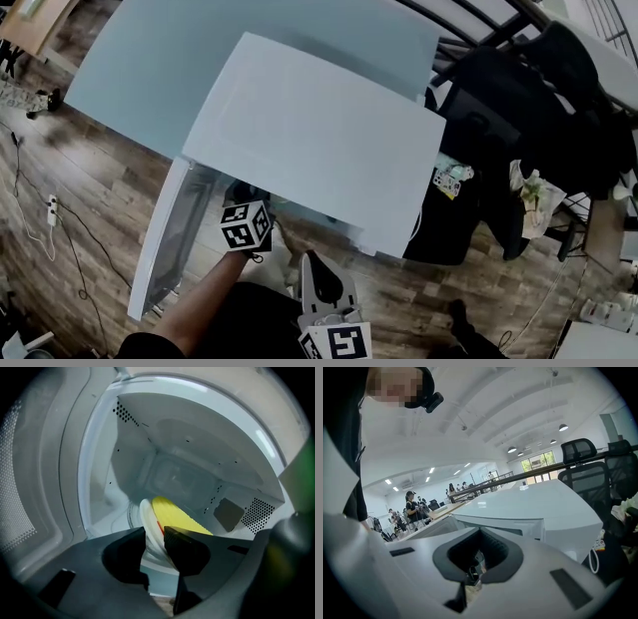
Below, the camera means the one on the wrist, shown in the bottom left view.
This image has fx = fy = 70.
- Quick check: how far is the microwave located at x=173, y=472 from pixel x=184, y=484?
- 6.1 centimetres.
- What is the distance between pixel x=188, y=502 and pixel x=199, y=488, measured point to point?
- 7.0 centimetres.
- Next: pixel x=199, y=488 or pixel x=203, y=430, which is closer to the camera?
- Pixel x=203, y=430.
